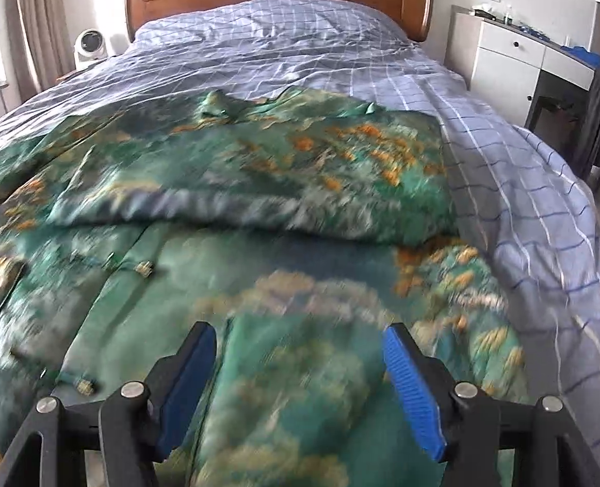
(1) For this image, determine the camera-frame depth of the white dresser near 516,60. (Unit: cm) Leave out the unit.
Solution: 112.3
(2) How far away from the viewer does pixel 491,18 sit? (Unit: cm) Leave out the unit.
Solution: 126.0
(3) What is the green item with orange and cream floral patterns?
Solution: It is a garment, laid out and partly folded.
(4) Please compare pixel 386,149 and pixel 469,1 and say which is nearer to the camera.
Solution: pixel 386,149
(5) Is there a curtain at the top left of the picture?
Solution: Yes, a curtain hangs at the top left.
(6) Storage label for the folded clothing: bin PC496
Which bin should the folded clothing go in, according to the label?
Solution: Bin PC496
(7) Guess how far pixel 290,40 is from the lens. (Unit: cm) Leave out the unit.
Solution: 108.7
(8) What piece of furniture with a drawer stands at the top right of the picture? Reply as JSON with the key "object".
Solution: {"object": "white desk"}
